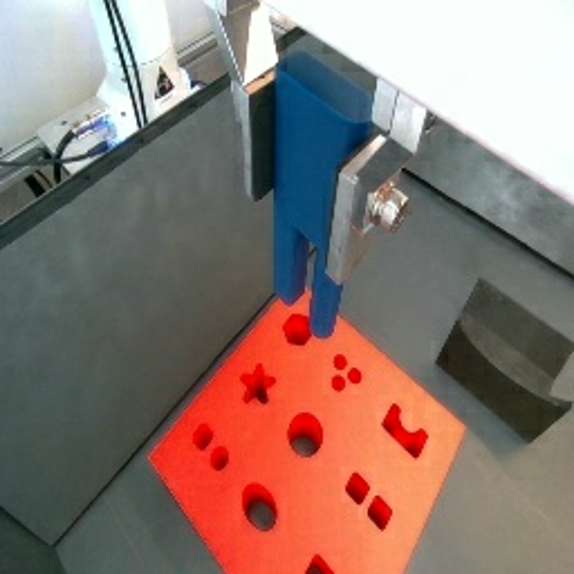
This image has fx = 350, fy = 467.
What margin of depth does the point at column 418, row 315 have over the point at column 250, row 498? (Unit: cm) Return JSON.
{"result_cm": 13.5}
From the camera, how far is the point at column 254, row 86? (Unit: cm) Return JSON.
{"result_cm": 12.7}
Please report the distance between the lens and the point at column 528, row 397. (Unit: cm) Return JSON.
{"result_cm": 36.9}
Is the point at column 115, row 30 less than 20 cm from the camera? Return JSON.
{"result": false}
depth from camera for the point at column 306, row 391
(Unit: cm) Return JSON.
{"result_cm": 37.8}
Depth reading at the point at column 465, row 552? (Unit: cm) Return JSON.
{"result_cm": 34.8}
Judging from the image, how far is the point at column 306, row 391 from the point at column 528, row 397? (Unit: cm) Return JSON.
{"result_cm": 23.6}
